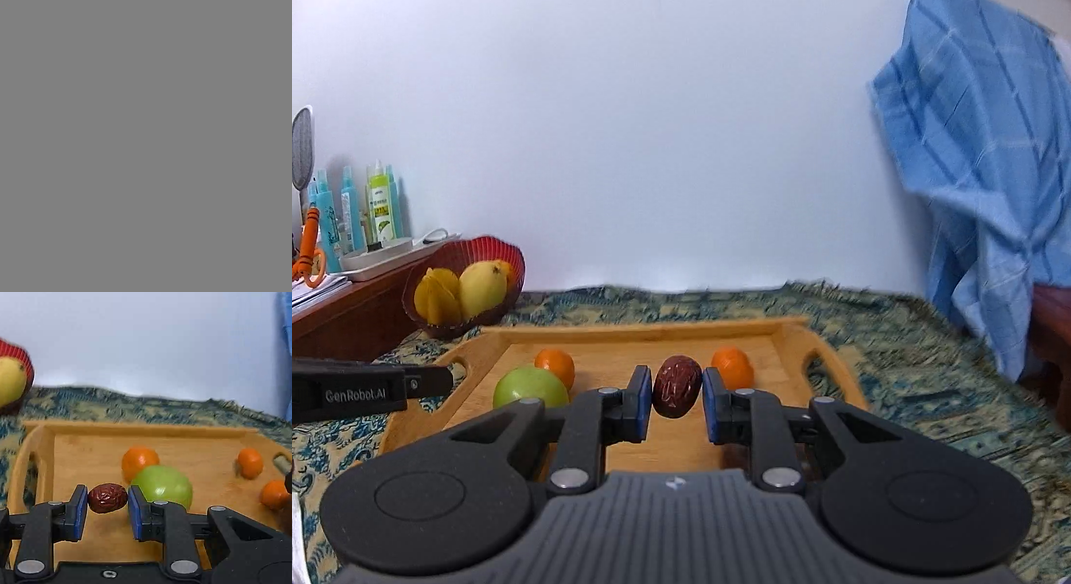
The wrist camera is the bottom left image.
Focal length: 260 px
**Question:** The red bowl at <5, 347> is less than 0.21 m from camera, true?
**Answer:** no

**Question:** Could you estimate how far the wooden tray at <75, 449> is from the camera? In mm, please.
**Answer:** Estimated at 326 mm.

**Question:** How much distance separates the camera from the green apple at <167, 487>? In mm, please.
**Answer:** Approximately 215 mm.

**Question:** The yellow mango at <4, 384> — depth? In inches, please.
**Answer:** The yellow mango at <4, 384> sits about 13.9 in away.

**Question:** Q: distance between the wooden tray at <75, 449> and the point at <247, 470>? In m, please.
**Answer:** approx 0.224 m

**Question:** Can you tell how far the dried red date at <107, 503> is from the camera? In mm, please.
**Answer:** 151 mm from the camera.

